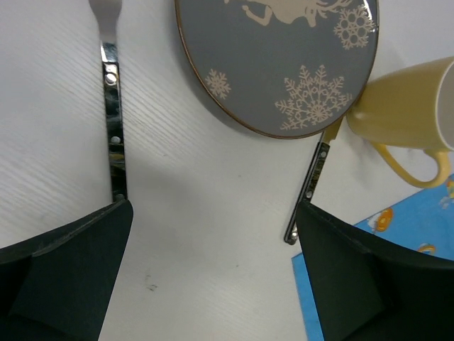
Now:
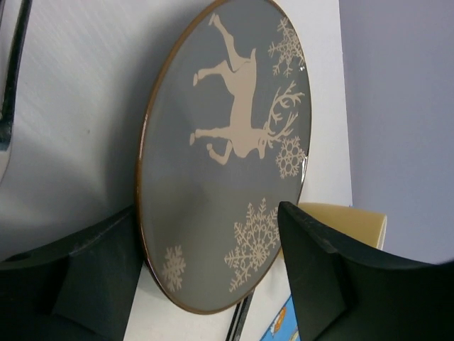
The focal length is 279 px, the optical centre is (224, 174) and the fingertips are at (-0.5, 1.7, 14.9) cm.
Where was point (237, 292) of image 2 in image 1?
[289, 132]
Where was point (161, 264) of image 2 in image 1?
[205, 74]
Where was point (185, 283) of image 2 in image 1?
[229, 99]
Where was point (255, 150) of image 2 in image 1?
[302, 18]
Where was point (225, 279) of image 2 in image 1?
[276, 118]
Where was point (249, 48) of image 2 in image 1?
out of view
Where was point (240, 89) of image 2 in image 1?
out of view
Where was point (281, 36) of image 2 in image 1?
out of view
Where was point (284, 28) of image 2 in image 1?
out of view
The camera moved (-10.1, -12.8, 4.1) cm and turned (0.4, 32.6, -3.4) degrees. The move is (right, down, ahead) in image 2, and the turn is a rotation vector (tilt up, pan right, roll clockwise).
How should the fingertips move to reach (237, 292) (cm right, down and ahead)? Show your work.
Match in image 1: (289, 132)
Lens distortion: small
Without the rotation = (289, 132) rotated by (-0.4, -32.6, 3.4) degrees = (128, 132)
Parallax in y = 132 − 292 = -160 px
Pixels from centre = 132 − 174 = -42 px
Depth = (focal length × move down − pixels from centre × move ahead) ÷ parallax = (279 × (-12.8) − (-42) × 4.1) ÷ (-160) = (-3571.2 − (-172.2)) ÷ (-160) = -3399 ÷ (-160) = 21.2 cm
Right of the camera = (x − centre x) × depth ÷ focal length = (237 − 224) × 21.2 ÷ 279 = 1.0 cm
Down from the camera = (y − centre y) × depth ÷ focal length = (292 − 174) × 21.2 ÷ 279 = 9.0 cm
Offset = (right, down, depth) − fingertips = (1.0, 9.0, 21.2) − (-0.5, 1.7, 14.9) = (1.5, 7.3, 6.3) cm
Between the fingers? no
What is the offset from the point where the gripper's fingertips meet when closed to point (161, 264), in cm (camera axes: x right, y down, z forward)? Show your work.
Match in image 1: (205, 74)
Lens distortion: small
Without the rotation = (205, 74) rotated by (-0.4, -32.6, 3.4) degrees = (26, 47)
Parallax in y = 47 − 264 = -217 px
Pixels from centre = 47 − 174 = -127 px
Depth = (focal length × move down − pixels from centre × move ahead) ÷ parallax = (279 × (-12.8) − (-127) × 4.1) ÷ (-217) = (-3571.2 − (-520.7)) ÷ (-217) = -3050.5 ÷ (-217) = 14.1 cm
Right of the camera = (x − centre x) × depth ÷ focal length = (161 − 224) × 14.1 ÷ 279 = -3.2 cm
Down from the camera = (y − centre y) × depth ÷ focal length = (264 − 174) × 14.1 ÷ 279 = 4.5 cm
Offset = (right, down, depth) − fingertips = (-3.2, 4.5, 14.1) − (-0.5, 1.7, 14.9) = (-2.7, 2.8, -0.8) cm
Between the fingers? maybe
